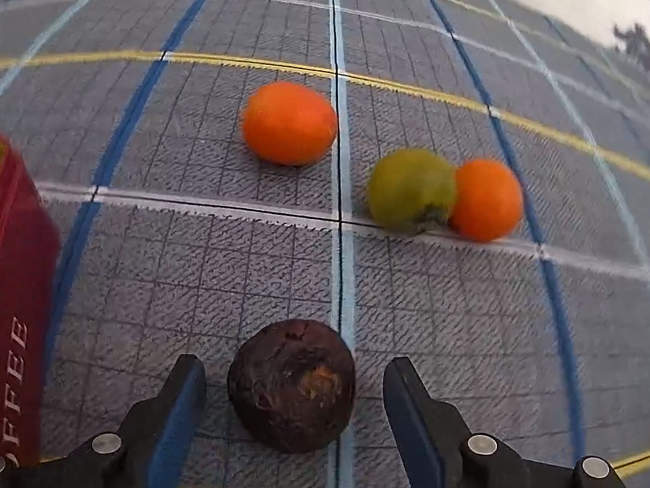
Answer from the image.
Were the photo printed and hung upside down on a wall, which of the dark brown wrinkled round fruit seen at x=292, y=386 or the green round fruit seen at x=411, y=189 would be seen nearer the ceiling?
the dark brown wrinkled round fruit
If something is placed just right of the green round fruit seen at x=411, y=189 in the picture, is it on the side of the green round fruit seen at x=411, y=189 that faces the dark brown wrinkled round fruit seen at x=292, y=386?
no
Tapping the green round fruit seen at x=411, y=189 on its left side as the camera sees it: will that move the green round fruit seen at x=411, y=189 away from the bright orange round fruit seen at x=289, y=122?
yes
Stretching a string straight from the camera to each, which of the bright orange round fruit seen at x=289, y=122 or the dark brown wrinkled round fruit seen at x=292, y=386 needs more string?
the bright orange round fruit
